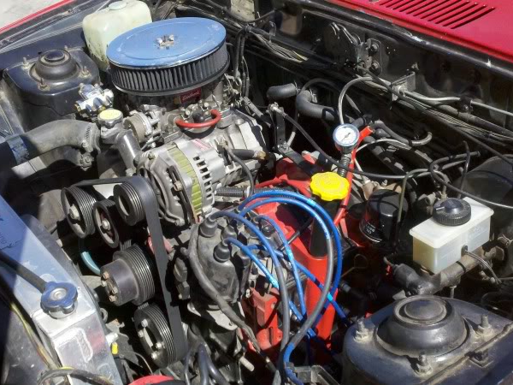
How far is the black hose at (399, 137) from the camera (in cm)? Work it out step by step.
Opposite edges: (369, 124), (431, 139)
Real size ≈ 11.5 cm
Size in the image = sqrt((431 - 369)^2 + (139 - 124)^2) = 64 px
Focal length ≈ 690 px
Distance from the camera = focal length * real size / size in the image = 690 * 11.5 / 64 = 124.0 cm
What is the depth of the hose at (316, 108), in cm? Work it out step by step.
Opposite edges: (299, 92), (336, 120)
Real size ≈ 9.5 cm
Size in the image = sqrt((336 - 299)^2 + (120 - 92)^2) = 46 px
Distance from the camera = focal length * real size / size in the image = 690 * 9.5 / 46 = 142.5 cm
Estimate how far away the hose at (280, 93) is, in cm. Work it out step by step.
Opposite edges: (266, 95), (298, 89)
Real size ≈ 7.1 cm
Size in the image = sqrt((298 - 266)^2 + (95 - 89)^2) = 33 px
Distance from the camera = focal length * real size / size in the image = 690 * 7.1 / 33 = 148.5 cm
